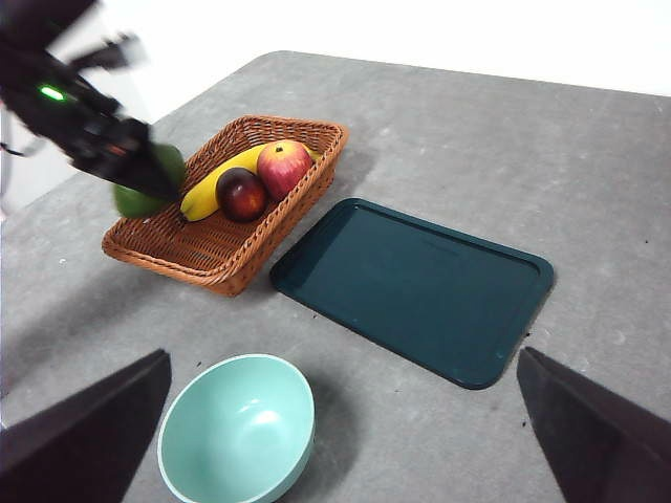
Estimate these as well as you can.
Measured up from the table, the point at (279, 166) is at 6.7 centimetres.
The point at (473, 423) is 0.0 centimetres above the table.
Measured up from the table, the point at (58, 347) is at 0.0 centimetres.
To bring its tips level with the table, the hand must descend 27.2 centimetres.
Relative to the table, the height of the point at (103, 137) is 19.6 centimetres.
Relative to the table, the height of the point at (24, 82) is 25.4 centimetres.
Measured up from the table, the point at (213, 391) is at 4.3 centimetres.
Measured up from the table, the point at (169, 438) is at 5.5 centimetres.
